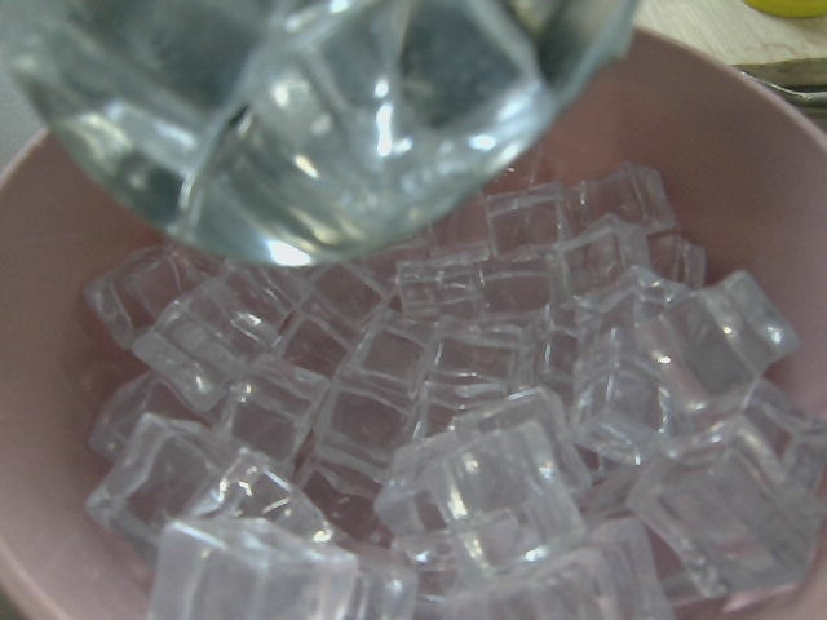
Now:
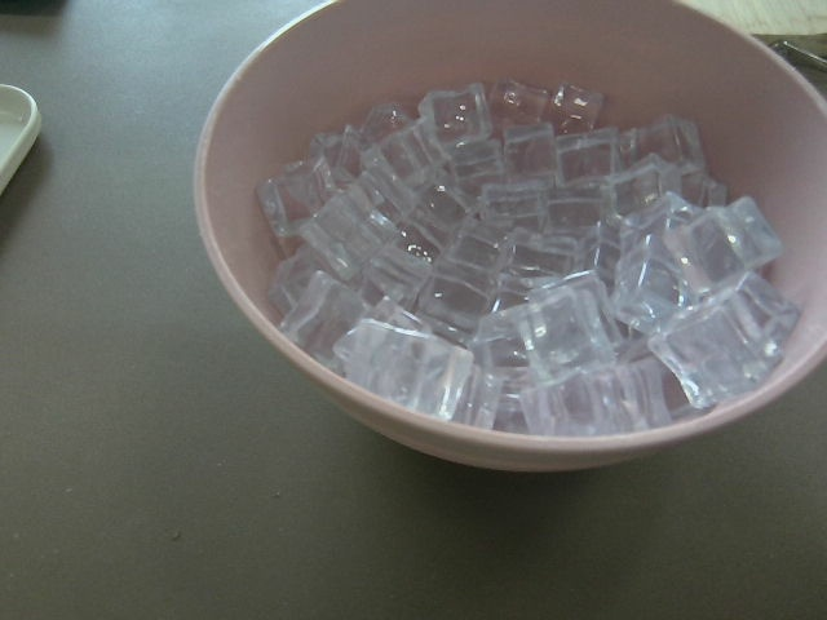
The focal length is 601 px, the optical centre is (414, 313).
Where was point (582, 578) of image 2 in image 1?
out of view
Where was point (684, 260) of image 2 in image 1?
[664, 360]
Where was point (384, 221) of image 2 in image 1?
[259, 325]
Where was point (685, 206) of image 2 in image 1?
[657, 280]
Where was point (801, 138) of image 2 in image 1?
[799, 186]
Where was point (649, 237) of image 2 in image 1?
[614, 330]
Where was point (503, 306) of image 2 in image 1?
[431, 430]
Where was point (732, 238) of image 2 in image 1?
[727, 330]
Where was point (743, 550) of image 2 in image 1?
out of view
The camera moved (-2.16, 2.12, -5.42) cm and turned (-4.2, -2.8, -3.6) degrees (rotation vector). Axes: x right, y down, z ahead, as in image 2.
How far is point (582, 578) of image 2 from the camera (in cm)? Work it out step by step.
In image 1: out of view, so can't triangulate
Estimated depth ≈ 20.5 cm
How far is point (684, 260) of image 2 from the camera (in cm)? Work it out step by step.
In image 1: (664, 360)
Lens distortion: small
Corrected for the turn = (664, 360) rotated by (4.2, 2.8, 3.6) degrees = (696, 333)
Parallax in y = 333 − 260 = 73 px
Pixels from centre = 333 − 313 = 20 px
Depth = (focal length × move down − pixels from centre × move ahead) / parallax = (601 × 2.12 − 20 × (-5.42)) / 73 = (1274.12 − (-108.4)) / 73 = 1382.52 / 73 = 18.9 cm
